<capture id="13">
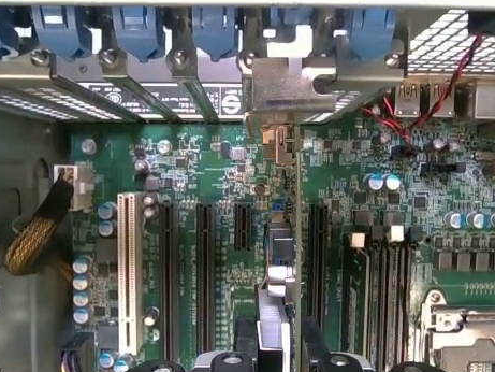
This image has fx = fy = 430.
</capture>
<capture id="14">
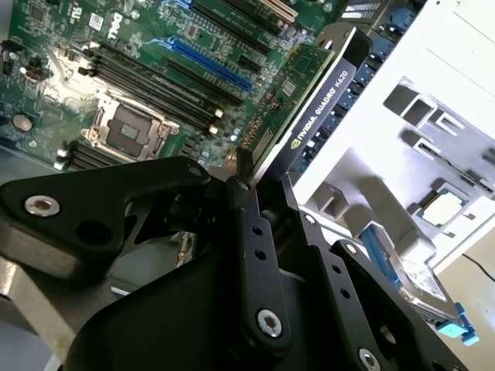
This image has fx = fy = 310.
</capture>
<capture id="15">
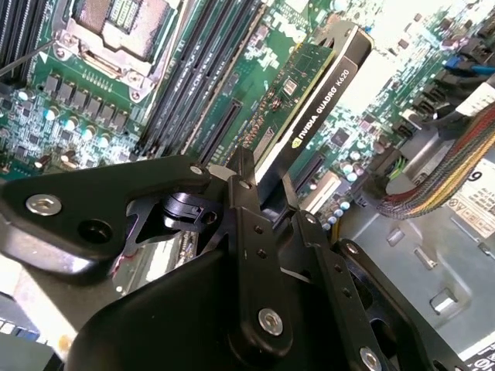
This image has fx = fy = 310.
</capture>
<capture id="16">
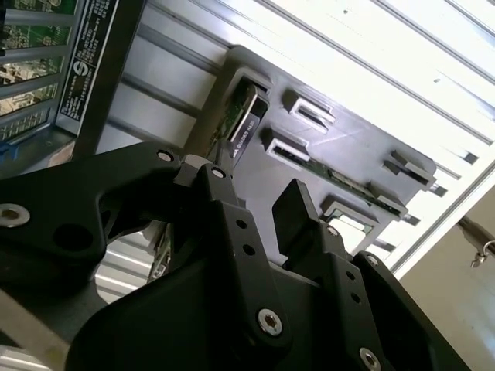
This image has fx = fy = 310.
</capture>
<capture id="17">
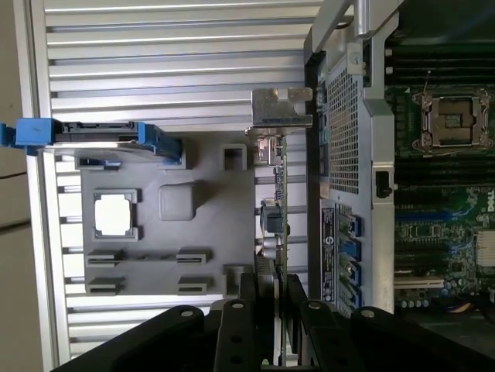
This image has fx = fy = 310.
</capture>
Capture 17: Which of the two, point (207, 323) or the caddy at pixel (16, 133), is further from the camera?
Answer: The caddy at pixel (16, 133).
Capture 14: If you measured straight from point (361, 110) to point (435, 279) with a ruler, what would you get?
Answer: Roughly 31 cm.
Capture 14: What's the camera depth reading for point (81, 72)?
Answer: Roughly 31 cm.
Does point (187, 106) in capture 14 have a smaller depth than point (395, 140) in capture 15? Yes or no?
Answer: No.
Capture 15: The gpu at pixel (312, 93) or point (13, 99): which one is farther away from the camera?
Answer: Point (13, 99).
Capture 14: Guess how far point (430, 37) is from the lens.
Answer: Roughly 18 cm.
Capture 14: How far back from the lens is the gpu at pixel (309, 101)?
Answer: Roughly 12 cm.
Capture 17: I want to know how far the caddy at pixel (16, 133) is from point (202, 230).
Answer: Roughly 22 cm.
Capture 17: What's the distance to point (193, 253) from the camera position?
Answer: Roughly 37 cm.
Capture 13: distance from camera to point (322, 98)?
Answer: Roughly 13 cm.
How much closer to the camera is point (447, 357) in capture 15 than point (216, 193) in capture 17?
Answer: 30 cm.
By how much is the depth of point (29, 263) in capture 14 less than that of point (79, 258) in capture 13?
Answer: 16 cm.
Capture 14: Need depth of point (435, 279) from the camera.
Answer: Roughly 40 cm.
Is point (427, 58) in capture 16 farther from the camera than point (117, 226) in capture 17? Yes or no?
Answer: No.
